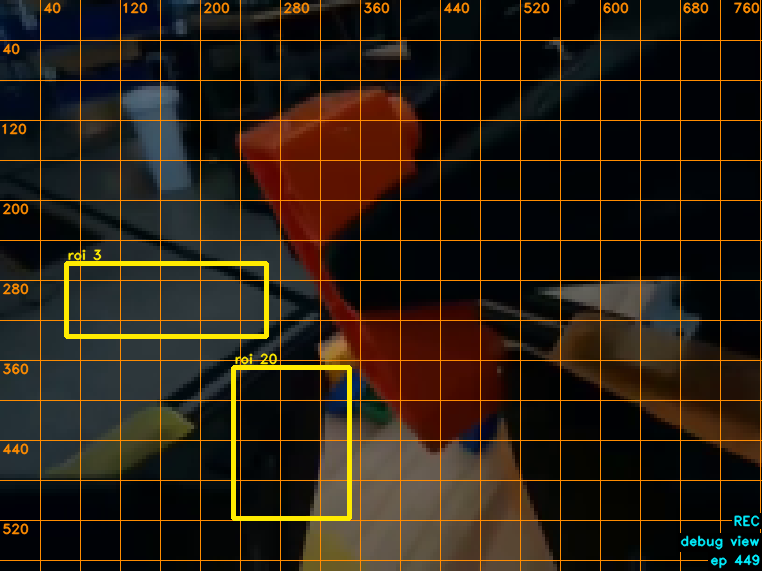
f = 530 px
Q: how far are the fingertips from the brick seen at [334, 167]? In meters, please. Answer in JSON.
{"estimate_m": 0.048}
